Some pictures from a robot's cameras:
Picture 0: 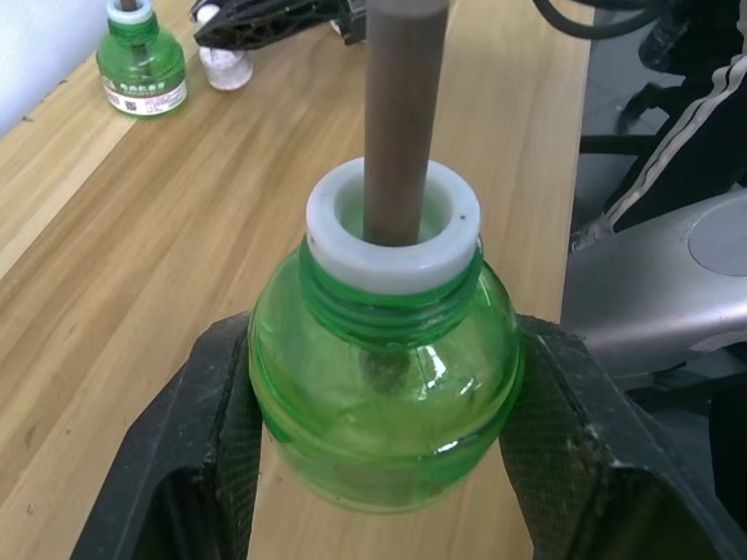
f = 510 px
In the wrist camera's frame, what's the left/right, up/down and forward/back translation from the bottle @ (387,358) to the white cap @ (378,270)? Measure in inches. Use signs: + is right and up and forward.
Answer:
[-0.1, 0.4, -0.4]
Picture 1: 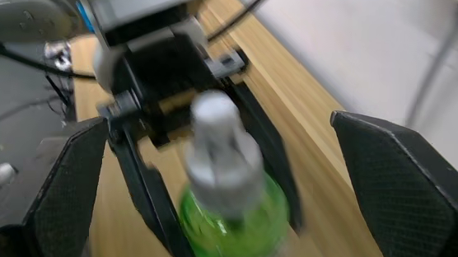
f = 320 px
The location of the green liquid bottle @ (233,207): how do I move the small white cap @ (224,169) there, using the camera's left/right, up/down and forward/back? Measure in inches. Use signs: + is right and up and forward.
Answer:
[0.1, -0.6, 0.3]
